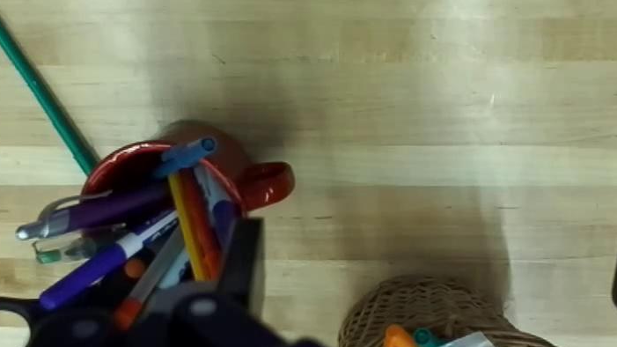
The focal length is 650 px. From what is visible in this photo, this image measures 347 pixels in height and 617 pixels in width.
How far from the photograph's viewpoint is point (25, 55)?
1.343 feet

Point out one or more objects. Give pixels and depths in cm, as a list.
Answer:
- basket (417, 298): 39.5 cm

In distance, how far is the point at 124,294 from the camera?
0.338 metres

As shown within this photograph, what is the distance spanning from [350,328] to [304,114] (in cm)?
13.6

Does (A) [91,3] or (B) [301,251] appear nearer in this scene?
(A) [91,3]

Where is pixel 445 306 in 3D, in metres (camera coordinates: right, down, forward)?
(0.080, 0.077, 0.373)

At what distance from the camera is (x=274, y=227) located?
43.2 cm

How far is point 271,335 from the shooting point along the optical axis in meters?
0.107

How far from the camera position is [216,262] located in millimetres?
334

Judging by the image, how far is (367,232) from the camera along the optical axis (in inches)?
16.89

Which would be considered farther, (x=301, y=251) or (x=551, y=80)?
(x=301, y=251)

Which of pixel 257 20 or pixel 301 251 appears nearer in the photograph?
pixel 257 20

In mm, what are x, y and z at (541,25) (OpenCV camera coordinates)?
(141, -89, 386)

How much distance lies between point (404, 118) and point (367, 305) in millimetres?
122

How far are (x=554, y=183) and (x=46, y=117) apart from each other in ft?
1.082

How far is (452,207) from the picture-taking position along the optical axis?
1.379 ft

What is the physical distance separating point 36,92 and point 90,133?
40 mm

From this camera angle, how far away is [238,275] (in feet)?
0.418
